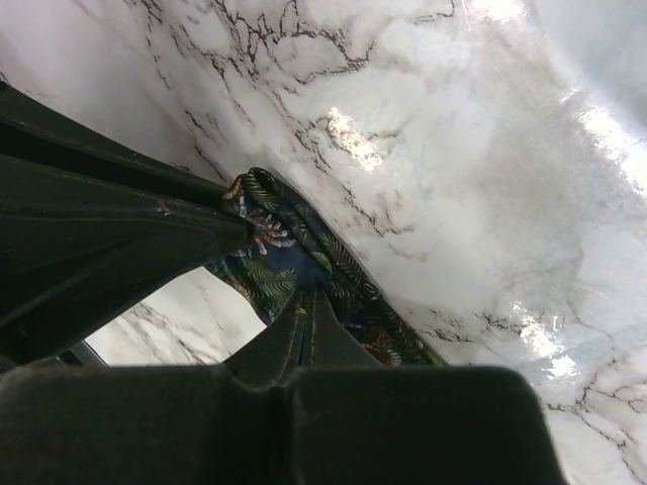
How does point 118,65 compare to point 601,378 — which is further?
point 118,65

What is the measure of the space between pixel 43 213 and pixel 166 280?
0.050m

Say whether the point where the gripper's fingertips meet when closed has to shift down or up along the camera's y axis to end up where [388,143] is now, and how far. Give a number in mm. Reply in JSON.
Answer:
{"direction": "up", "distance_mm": 52}

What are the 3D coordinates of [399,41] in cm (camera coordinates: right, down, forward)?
(2.2, -5.9, 11.5)

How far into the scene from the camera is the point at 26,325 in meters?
0.118

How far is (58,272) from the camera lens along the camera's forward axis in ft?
0.352

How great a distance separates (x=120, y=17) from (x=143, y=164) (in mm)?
67

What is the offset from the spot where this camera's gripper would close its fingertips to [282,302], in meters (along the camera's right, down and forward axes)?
(-0.011, 0.003, 0.008)

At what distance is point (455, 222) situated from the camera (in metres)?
0.130

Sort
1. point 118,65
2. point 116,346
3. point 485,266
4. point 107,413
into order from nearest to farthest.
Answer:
point 107,413 → point 485,266 → point 118,65 → point 116,346

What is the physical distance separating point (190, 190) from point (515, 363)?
0.421 feet

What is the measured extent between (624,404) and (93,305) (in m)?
0.178

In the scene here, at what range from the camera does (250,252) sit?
0.154 m

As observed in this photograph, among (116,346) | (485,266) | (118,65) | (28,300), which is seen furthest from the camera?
(116,346)

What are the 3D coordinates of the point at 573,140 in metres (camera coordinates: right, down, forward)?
(0.069, -0.029, 0.109)

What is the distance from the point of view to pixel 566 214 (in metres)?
0.117

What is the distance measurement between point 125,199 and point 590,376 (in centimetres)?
15.8

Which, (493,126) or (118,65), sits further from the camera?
(118,65)

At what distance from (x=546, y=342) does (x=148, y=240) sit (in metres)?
0.134

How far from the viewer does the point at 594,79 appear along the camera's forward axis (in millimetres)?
102

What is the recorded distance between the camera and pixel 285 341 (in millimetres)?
93

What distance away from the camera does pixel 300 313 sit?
11.4cm

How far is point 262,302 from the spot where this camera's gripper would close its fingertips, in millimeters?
25

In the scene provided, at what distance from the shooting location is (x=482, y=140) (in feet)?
0.386

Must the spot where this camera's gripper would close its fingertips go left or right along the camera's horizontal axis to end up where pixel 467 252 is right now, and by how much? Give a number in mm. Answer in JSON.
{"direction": "right", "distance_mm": 53}

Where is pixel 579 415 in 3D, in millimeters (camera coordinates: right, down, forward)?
(91, 61, 140)
